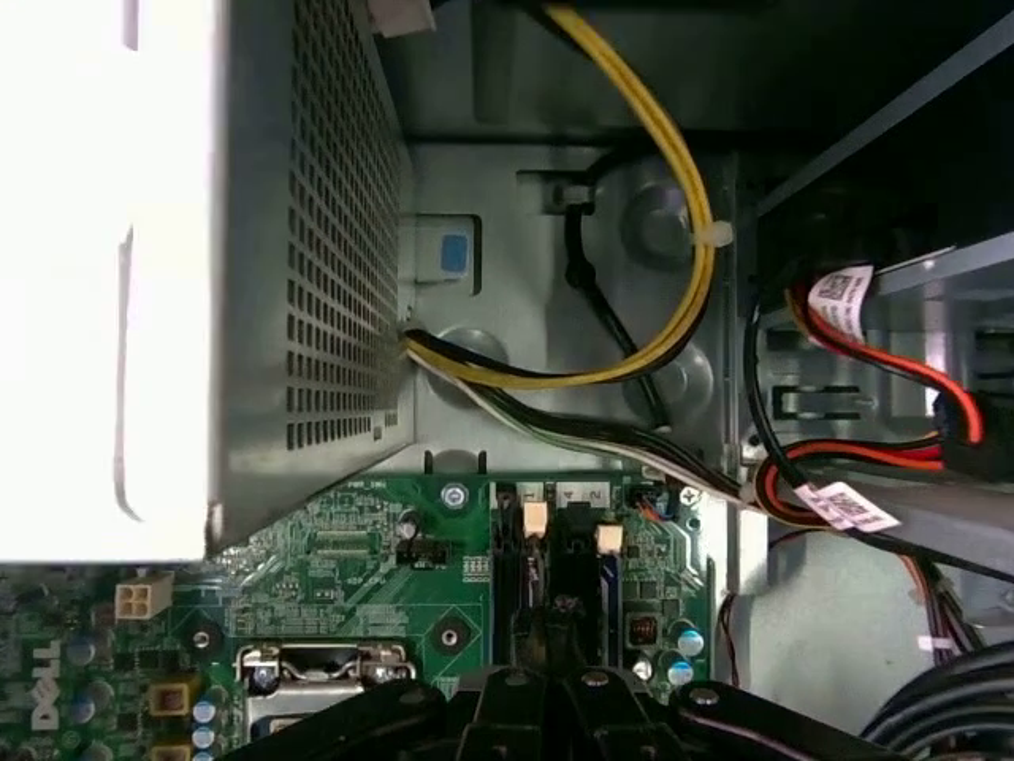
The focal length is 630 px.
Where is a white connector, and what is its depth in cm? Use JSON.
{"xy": [146, 595], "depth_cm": 18.2}
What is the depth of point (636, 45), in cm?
14.3
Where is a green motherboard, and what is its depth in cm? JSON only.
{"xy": [184, 661], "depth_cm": 18.9}
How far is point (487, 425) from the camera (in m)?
0.204
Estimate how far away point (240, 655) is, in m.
0.185
